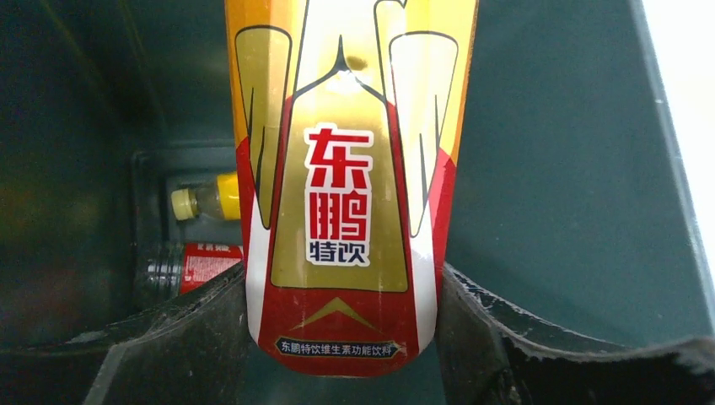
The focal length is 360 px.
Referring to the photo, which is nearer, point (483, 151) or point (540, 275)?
point (540, 275)

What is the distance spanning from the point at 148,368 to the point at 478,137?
0.878 ft

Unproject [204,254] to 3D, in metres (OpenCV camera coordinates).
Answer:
(-0.149, 0.045, 0.340)

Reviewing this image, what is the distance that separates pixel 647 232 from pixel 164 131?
393 mm

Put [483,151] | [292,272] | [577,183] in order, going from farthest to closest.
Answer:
[483,151] > [577,183] > [292,272]

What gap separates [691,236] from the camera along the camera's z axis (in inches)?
7.17

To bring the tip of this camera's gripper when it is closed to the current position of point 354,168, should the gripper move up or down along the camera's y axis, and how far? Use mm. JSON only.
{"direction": "up", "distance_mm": 34}

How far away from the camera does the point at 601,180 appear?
213 mm

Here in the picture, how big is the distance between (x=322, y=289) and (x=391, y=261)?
2.2cm

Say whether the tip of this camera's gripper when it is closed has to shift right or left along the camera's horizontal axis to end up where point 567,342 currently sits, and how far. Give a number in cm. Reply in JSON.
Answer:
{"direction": "right", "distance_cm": 4.5}

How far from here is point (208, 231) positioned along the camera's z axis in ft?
1.274

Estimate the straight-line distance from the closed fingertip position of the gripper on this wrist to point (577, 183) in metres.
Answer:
0.165

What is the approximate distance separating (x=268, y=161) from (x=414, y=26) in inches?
2.05

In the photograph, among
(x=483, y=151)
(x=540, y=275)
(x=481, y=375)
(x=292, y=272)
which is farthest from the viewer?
(x=483, y=151)

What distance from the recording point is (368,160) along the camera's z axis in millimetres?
100

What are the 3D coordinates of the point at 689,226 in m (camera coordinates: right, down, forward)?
(0.166, 0.010, 0.183)

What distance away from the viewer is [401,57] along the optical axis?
9.5 centimetres

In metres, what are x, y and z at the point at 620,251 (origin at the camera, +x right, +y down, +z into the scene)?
(0.149, 0.026, 0.206)

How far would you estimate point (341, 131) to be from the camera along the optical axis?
0.098 m

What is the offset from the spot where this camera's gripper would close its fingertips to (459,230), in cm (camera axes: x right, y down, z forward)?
(9.0, -0.3, 16.4)

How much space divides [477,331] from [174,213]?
1.220ft

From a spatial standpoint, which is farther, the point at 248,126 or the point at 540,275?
the point at 540,275

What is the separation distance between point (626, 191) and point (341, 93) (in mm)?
189

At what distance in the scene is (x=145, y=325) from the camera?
80mm

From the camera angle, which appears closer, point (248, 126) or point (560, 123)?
point (248, 126)

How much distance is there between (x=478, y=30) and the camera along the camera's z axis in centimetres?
26.7

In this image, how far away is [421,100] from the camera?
0.098 metres
